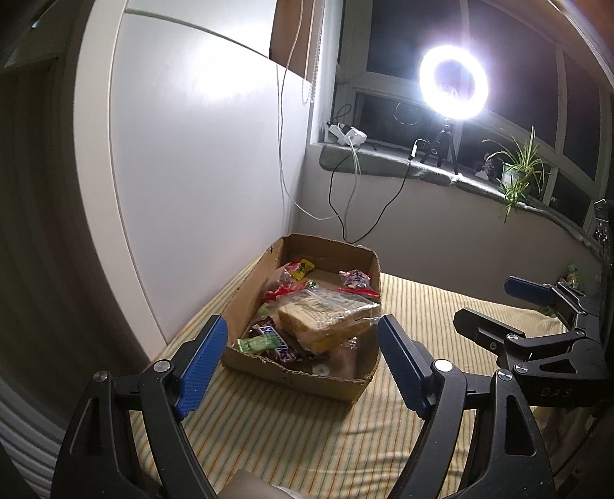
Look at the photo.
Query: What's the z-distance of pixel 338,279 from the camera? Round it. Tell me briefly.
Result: That's 42 cm.
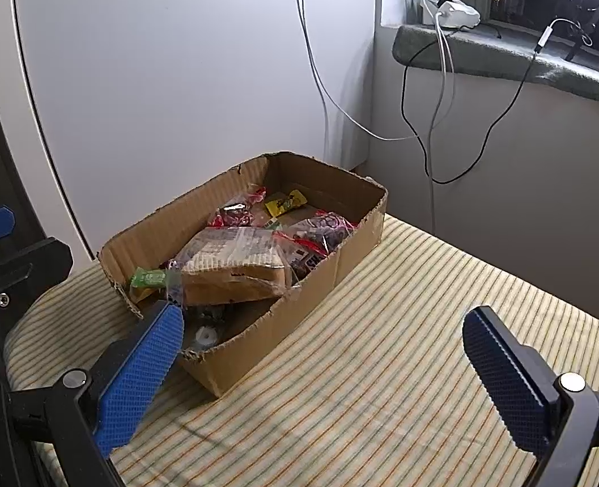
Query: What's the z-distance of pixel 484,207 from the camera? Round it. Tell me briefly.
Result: That's 65 cm.
